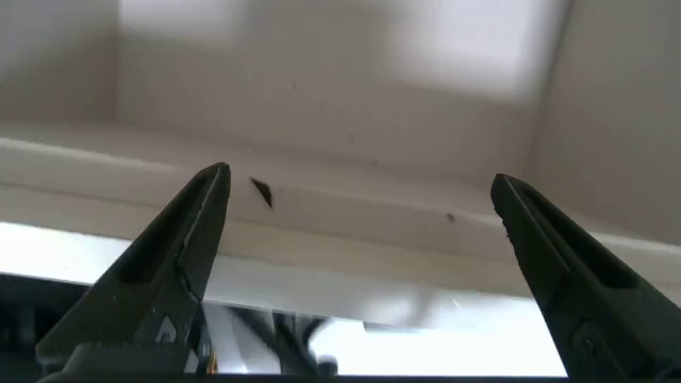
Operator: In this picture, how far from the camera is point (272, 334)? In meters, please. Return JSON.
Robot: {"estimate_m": 0.472}
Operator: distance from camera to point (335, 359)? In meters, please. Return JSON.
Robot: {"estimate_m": 0.506}
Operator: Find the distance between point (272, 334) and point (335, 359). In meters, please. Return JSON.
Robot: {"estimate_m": 0.104}
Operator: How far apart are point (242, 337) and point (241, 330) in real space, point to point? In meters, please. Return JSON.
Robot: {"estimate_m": 0.013}
